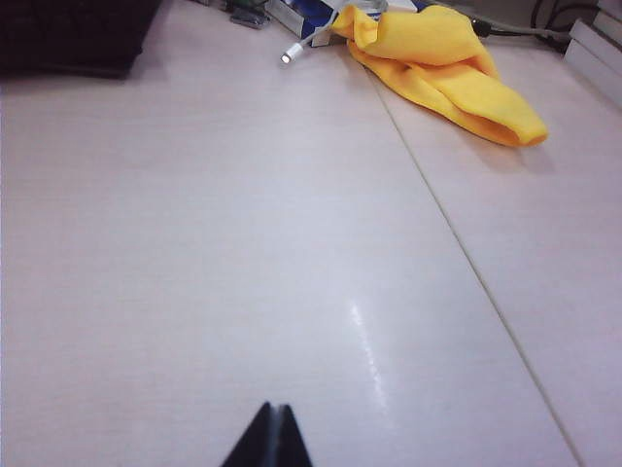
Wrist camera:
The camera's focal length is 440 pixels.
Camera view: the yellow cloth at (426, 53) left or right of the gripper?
Right.

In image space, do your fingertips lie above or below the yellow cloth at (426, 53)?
Below.

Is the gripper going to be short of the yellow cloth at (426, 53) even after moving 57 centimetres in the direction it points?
No.

